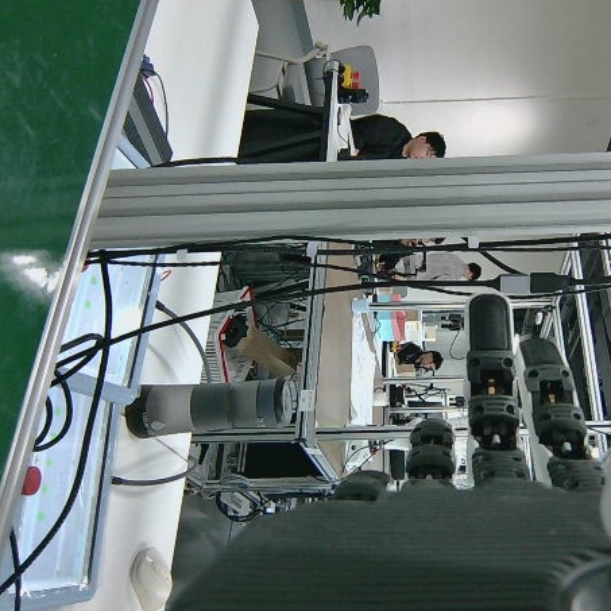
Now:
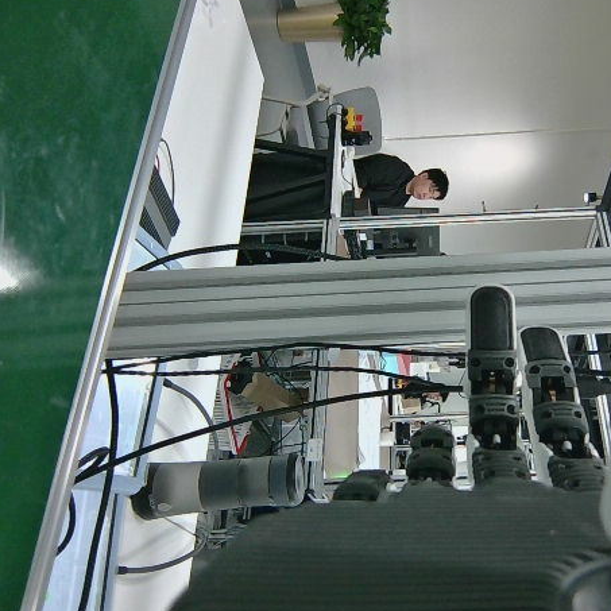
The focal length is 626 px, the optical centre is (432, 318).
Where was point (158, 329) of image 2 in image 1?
[149, 220]
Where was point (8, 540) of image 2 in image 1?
[14, 334]
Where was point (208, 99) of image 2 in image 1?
[202, 38]
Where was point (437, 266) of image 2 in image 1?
[411, 167]
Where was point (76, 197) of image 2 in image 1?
[72, 57]
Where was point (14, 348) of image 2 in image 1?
[18, 171]
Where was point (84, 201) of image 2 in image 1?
[79, 63]
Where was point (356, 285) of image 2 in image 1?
[335, 182]
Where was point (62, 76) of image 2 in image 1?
out of view
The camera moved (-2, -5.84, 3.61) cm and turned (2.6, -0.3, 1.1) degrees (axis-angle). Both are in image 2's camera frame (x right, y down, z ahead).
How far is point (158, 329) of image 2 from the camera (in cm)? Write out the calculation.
Same point in image 1: (149, 220)
Lens distortion: small
Without the rotation = (149, 220) rotated by (-2.6, 0.3, -1.1) degrees = (153, 254)
Shift in y = 254 - 329 = -75 px
Pixels from centre = 254 - 318 = -64 px
Depth = (focal length * move down - pixels from centre * move ahead) / shift = (626 * (-5.84) - (-64) * 3.61) / (-75) = (-3655.84 - (-231.04)) / (-75) = -3424.8 / (-75) = 45.7 cm
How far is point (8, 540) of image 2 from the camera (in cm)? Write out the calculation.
Same point in image 1: (14, 334)
Lens distortion: small
Without the rotation = (14, 334) rotated by (-2.6, 0.3, -1.1) degrees = (18, 370)
Shift in y = 370 - 540 = -170 px
Pixels from centre = 370 - 318 = 52 px
Depth = (focal length * move down - pixels from centre * move ahead) / shift = (626 * (-5.84) - 52 * 3.61) / (-170) = (-3655.84 - 187.72) / (-170) = -3843.56 / (-170) = 22.6 cm
